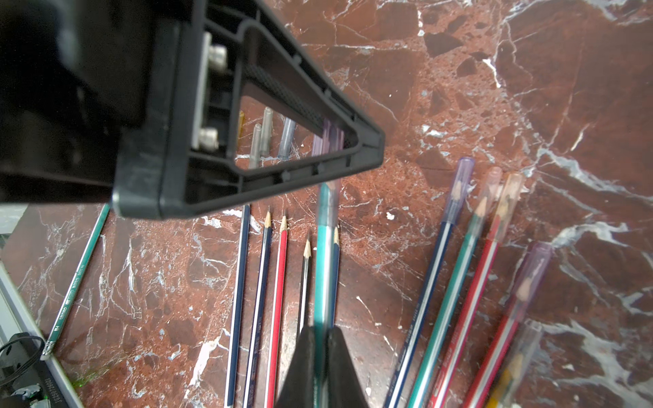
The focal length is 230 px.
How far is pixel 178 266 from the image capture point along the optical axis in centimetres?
23.1

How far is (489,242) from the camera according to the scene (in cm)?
14.8

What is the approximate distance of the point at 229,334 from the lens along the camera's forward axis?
19.6cm

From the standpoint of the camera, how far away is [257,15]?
6.6 cm

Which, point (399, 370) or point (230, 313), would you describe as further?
point (230, 313)

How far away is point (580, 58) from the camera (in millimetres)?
162

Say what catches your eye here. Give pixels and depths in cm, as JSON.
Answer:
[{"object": "bare-tipped group", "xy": [279, 282], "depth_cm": 18.6}, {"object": "teal pencil", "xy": [322, 269], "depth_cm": 8.7}, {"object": "capped group", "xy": [455, 282], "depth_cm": 14.9}]

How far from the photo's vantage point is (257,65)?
0.257ft

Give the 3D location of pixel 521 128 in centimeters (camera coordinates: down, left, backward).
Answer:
(-5.2, -14.5, -16.4)

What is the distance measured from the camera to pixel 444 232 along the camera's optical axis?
0.515ft

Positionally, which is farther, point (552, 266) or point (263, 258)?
point (263, 258)

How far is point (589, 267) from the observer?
0.444 ft

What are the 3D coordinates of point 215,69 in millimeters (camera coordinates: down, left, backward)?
(-34, 28, -62)

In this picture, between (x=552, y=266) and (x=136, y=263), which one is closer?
(x=552, y=266)

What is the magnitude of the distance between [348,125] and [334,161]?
15 millimetres

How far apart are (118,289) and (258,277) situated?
7.06 inches

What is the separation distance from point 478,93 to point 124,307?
0.380 m

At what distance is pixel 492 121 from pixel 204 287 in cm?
27.4
